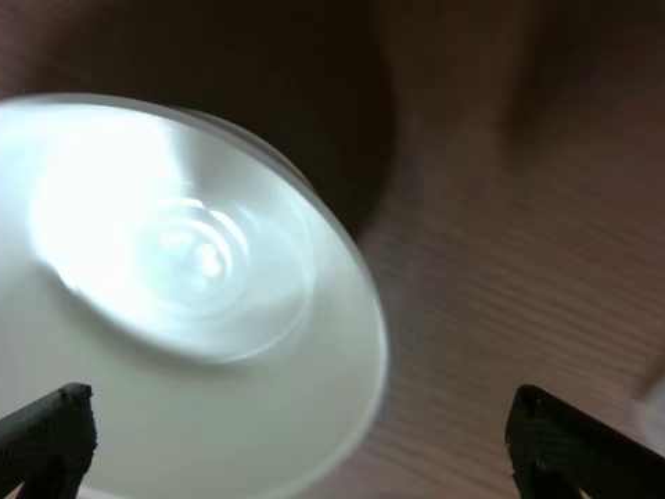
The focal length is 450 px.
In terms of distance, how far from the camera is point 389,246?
0.466 feet

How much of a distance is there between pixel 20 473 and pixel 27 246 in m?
0.072

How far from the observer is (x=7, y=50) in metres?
0.113

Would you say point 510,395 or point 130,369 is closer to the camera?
point 130,369

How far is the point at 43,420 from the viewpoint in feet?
0.249

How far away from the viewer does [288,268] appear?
13.0 cm

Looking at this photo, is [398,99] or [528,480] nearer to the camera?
[528,480]

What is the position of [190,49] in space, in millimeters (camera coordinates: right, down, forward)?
(-37, -52, 114)

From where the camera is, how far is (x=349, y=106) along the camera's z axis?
4.79 inches

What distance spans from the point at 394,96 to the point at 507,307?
0.260ft

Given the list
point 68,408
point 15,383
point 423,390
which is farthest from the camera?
point 423,390

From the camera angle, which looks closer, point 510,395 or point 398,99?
point 398,99

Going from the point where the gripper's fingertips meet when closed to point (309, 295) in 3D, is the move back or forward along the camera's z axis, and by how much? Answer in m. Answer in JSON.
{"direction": "forward", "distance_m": 0.036}

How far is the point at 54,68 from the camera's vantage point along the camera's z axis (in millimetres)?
115

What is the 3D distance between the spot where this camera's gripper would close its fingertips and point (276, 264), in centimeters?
4.6

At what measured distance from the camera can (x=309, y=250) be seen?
12.7cm

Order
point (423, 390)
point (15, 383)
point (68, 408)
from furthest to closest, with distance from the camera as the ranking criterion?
point (423, 390)
point (15, 383)
point (68, 408)

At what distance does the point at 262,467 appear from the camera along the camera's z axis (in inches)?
4.40

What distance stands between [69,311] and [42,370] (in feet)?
0.062

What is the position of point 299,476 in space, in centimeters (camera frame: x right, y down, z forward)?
(-0.8, 5.4, 10.6)

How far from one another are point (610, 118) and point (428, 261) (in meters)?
0.061

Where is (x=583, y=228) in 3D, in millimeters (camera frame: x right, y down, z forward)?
(74, -6, 139)

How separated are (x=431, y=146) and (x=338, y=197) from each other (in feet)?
0.097

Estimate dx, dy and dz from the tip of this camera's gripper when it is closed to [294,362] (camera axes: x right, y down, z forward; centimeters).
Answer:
(-0.2, -0.2, 3.4)

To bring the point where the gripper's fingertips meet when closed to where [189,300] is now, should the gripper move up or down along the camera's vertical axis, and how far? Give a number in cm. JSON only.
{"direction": "up", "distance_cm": 1.8}

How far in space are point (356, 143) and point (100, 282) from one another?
0.283ft

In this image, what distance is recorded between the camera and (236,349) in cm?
13.6
